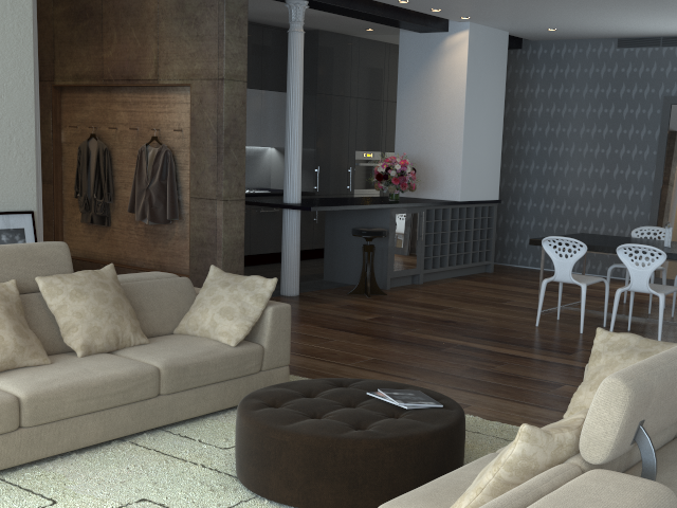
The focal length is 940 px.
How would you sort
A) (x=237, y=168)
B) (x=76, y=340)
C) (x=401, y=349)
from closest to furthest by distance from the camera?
1. (x=76, y=340)
2. (x=401, y=349)
3. (x=237, y=168)

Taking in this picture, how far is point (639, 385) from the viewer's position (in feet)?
8.18

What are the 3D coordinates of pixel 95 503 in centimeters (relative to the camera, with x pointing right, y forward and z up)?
(-101, 391, -104)

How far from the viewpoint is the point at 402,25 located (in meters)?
10.8

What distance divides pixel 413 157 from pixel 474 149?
2.50 feet

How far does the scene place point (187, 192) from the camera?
28.1 ft

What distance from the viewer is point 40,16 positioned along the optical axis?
9.54 metres

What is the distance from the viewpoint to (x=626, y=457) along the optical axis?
2747 mm

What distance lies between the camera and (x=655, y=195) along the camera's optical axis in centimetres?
1133

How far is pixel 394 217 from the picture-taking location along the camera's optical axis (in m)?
10.2

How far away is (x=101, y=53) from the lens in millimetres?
8997

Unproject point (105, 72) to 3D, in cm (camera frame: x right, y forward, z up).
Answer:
(-216, 898, 168)

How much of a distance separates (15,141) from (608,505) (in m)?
5.41

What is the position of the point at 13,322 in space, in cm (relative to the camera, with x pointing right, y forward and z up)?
(-158, 466, -34)

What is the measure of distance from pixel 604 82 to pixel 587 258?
2.25m

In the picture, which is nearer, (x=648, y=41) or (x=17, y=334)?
(x=17, y=334)

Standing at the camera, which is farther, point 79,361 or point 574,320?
point 574,320

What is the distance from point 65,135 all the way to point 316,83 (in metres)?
3.85

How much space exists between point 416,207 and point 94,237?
3462 millimetres

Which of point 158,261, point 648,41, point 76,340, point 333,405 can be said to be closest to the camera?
point 333,405

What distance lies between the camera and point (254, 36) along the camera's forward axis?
12013mm

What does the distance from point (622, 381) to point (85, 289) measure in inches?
131
